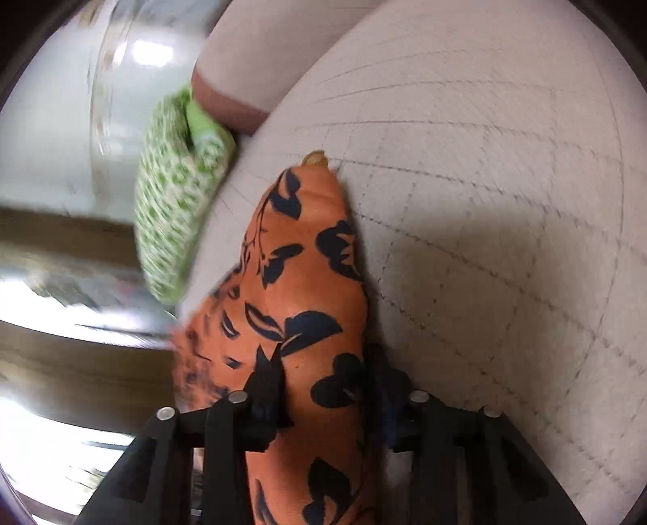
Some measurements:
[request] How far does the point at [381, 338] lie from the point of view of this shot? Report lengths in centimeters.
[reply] 10.7 cm, roughly.
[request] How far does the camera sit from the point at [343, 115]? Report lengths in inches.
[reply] It's roughly 6.3 in from the lens.
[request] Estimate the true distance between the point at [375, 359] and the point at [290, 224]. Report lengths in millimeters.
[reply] They're about 74 mm apart.
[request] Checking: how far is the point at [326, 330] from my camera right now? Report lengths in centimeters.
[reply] Roughly 9.2 cm.
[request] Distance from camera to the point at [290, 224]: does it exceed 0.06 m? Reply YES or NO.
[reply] YES
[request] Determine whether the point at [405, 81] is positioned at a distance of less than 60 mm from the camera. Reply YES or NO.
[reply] NO
